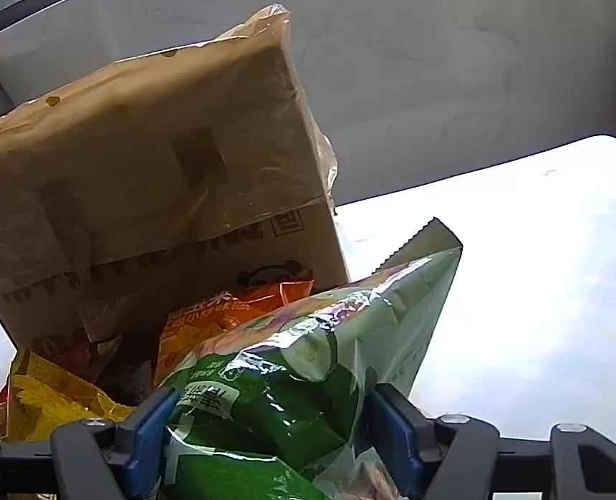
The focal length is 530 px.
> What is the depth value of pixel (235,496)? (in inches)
3.9 inches from the camera.
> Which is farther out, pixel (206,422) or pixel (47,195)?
The farther one is pixel (47,195).
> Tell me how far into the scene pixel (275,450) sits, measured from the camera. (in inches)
4.3 inches.
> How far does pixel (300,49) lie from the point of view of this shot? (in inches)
Maybe 60.1 inches.
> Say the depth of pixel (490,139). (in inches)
67.6 inches or so.
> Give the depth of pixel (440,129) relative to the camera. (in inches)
I'd estimate 66.4 inches.
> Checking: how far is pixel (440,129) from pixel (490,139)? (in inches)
I'd say 7.4 inches.
